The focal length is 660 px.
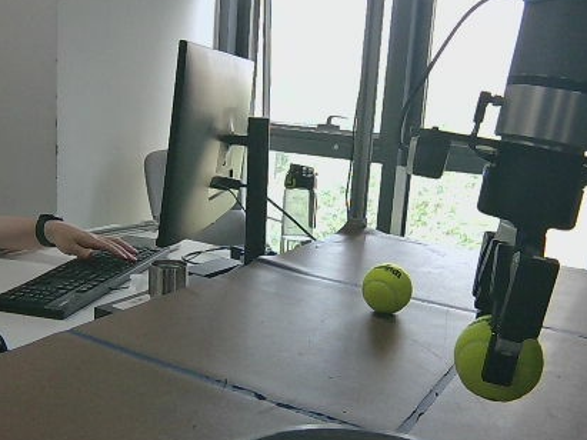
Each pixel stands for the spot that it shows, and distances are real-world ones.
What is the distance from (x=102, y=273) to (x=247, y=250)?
0.924ft

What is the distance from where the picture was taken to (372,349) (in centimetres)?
76.5

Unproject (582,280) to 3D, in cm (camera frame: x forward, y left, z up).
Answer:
(114.1, -49.7, -10.5)

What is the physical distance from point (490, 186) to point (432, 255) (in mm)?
800

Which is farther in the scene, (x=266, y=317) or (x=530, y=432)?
(x=266, y=317)

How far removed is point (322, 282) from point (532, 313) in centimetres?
60.0

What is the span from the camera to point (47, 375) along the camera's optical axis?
640 mm

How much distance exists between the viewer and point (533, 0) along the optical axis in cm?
44.7

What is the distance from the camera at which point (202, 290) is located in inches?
37.04

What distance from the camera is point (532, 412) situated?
630mm

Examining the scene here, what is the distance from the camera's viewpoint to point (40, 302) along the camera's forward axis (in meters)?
1.094

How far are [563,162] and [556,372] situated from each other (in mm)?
382

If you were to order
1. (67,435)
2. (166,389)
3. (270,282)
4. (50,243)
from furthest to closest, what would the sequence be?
(50,243) → (270,282) → (166,389) → (67,435)

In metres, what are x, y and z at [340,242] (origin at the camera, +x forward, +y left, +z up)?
(1.302, -0.093, -0.043)

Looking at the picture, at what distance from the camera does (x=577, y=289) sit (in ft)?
3.530

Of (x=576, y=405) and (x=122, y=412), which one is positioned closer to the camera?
(x=122, y=412)

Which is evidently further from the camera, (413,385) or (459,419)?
(413,385)

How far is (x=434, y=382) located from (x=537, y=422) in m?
0.111

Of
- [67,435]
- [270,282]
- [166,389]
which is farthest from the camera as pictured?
[270,282]

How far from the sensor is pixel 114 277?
48.81 inches

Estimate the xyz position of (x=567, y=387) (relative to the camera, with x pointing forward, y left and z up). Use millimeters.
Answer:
(691, -286, -175)

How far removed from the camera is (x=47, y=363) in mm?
665

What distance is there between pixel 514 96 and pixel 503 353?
175mm
